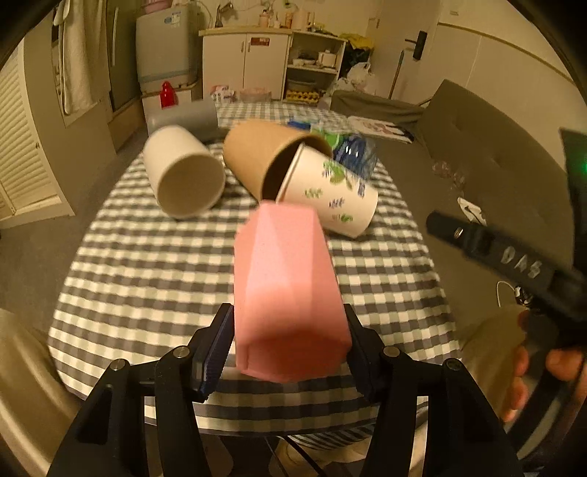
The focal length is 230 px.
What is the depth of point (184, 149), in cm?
17.0
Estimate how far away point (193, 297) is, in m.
0.162
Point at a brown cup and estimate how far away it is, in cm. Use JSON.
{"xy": [268, 158], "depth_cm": 16.7}
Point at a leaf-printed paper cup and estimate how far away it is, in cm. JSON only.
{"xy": [330, 198], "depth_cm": 17.5}
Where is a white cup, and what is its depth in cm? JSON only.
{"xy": [183, 176], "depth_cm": 17.9}
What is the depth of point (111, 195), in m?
0.221
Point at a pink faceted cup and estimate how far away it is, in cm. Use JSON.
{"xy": [288, 290], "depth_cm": 9.2}
